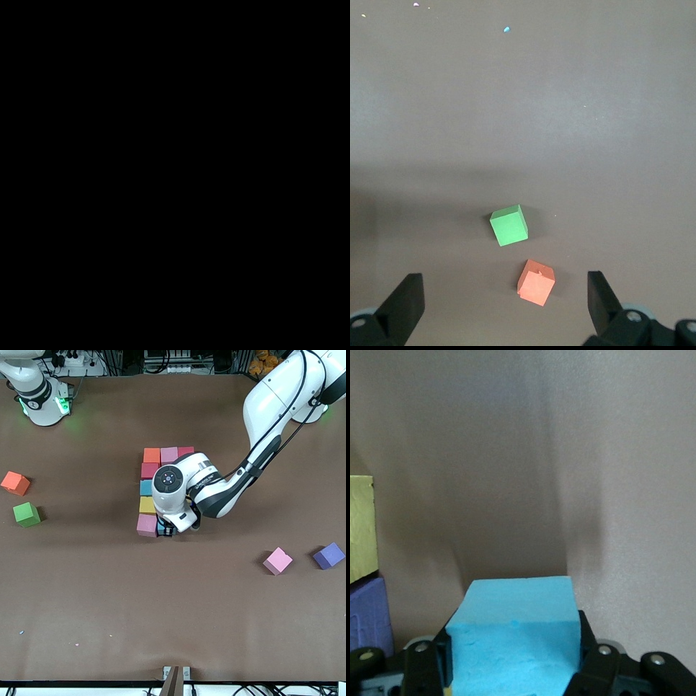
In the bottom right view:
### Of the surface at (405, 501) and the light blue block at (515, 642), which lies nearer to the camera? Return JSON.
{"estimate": "light blue block at (515, 642)"}

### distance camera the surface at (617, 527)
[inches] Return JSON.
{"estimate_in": 6.8}

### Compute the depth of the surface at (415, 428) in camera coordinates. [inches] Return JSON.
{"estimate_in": 7.0}

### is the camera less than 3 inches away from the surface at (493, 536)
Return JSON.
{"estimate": false}

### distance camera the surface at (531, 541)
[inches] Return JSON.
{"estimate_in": 7.1}

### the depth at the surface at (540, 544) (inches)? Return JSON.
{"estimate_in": 7.1}

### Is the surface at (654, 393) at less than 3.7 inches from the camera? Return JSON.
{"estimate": false}

